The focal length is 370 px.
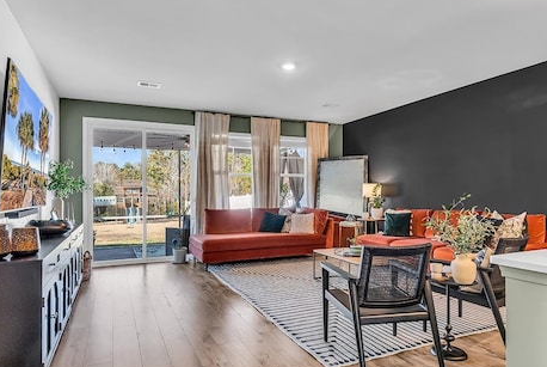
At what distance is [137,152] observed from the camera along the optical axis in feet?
20.0

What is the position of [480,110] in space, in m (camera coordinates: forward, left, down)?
(5.12, -2.81, -0.99)

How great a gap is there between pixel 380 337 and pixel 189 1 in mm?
3042

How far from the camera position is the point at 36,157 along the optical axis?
11.0 feet

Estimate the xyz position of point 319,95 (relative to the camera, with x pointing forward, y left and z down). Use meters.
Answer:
(5.64, -0.69, -1.34)

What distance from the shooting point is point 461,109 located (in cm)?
539

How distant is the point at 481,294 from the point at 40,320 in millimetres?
2782

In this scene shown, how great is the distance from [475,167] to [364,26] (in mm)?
2976

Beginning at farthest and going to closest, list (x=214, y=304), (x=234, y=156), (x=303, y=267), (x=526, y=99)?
(x=234, y=156) → (x=303, y=267) → (x=526, y=99) → (x=214, y=304)

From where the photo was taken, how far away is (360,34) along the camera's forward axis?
11.4ft

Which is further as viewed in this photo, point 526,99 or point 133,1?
point 526,99

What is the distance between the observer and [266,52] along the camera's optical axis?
3.86 metres

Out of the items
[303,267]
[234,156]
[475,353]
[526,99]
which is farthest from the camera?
[234,156]

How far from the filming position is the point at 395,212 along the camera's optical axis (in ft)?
19.2

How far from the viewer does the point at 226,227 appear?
20.5 ft

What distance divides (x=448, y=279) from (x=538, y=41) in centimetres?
268

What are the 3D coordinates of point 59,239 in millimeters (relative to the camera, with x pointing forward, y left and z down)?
(2942, 1764, 462)

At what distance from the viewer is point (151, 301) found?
3.86m

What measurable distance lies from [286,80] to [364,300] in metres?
3.29

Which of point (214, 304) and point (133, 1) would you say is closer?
point (133, 1)

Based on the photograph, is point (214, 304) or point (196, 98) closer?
point (214, 304)

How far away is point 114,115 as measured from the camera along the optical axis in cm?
590

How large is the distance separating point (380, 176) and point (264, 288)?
3.60 metres
